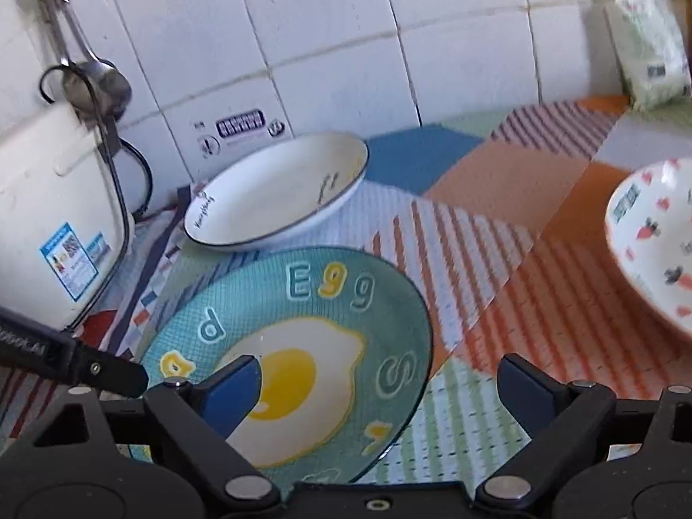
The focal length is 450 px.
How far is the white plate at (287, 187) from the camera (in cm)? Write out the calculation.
Actual size ≈ 19.3 cm
Edge pixels: (189, 237), (367, 148)
Size in pixels = sqrt((367 - 189)^2 + (237 - 148)^2) = 199 px
Distance from the camera = focal length * actual size / size in pixels = 450 * 19.3 / 199 = 43.6 cm
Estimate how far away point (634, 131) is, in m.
0.394
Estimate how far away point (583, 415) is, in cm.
7.7
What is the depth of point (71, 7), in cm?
37.0
